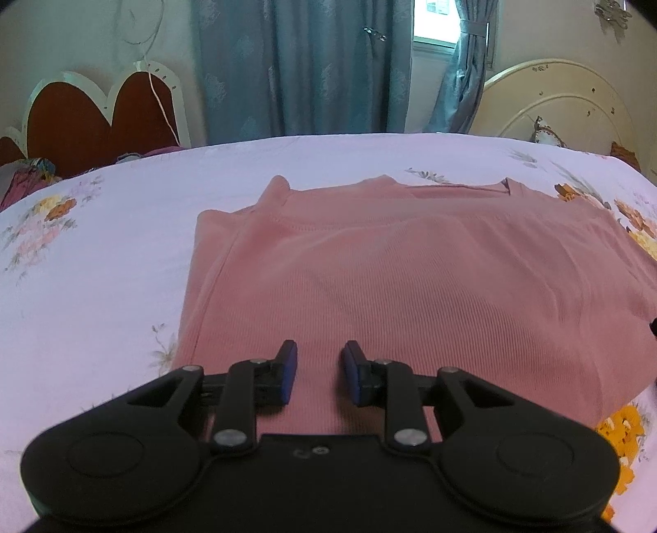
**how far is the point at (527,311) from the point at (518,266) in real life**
4.5 cm.

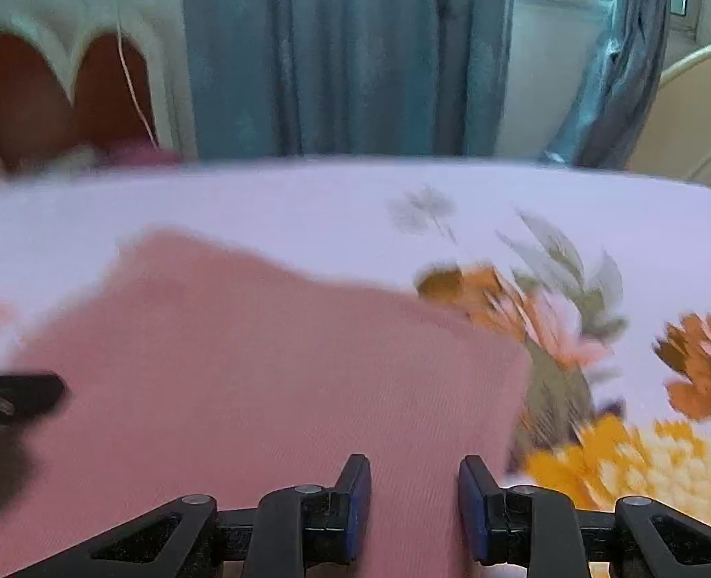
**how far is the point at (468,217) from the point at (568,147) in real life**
90.9 cm.

